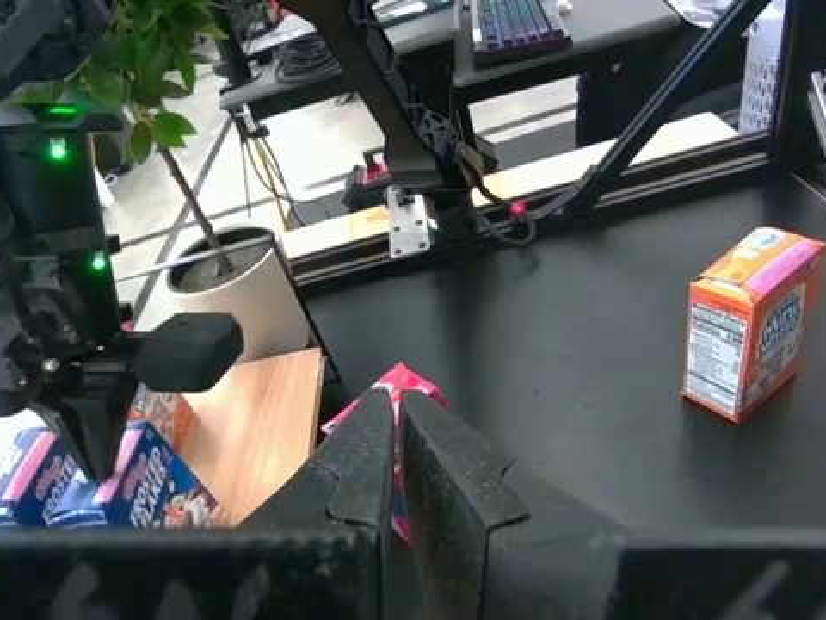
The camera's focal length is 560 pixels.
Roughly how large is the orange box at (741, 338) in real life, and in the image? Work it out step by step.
True size ~ 13.7 cm
Endpoints: (724, 416), (767, 228)
Size in pixels = sqrt((767 - 724)**2 + (416 - 228)**2) = 193 px
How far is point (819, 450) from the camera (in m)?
0.374
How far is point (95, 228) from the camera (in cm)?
29.4
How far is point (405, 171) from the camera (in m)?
0.607
